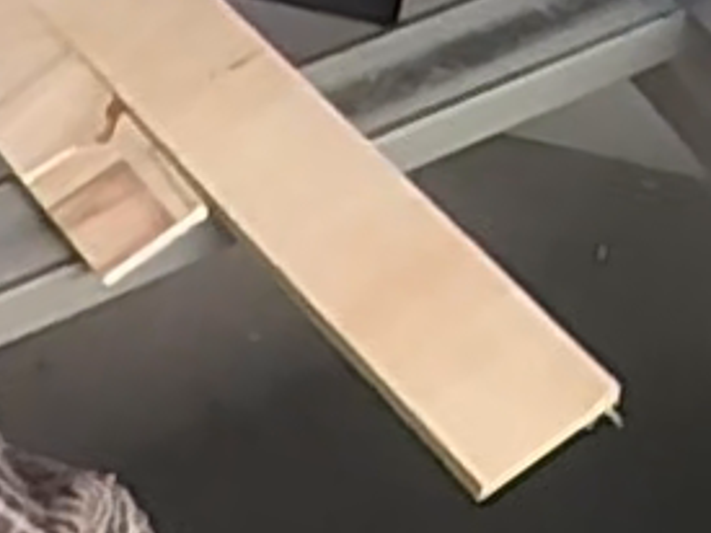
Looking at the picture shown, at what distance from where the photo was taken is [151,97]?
0.783 metres

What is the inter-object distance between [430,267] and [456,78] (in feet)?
0.422

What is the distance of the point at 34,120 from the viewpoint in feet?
2.411

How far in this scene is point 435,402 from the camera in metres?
0.695

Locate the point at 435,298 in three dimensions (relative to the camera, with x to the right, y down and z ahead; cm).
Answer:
(3.4, 1.4, 72.0)

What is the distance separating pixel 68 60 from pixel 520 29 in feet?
0.768

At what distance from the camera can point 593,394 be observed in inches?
27.69

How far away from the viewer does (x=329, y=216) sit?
73.7cm

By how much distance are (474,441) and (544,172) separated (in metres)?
0.815

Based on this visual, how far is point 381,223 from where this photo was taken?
737 mm

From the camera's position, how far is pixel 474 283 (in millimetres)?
727

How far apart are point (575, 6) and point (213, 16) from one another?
0.627ft

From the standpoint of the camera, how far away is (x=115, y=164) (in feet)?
2.368

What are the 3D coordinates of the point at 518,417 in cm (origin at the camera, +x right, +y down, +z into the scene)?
(6.7, 6.2, 69.2)

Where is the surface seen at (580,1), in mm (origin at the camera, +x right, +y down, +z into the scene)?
(115, -136, 863)

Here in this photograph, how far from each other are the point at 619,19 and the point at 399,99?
127 millimetres

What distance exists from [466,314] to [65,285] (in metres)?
0.173

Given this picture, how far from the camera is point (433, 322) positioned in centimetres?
71.6
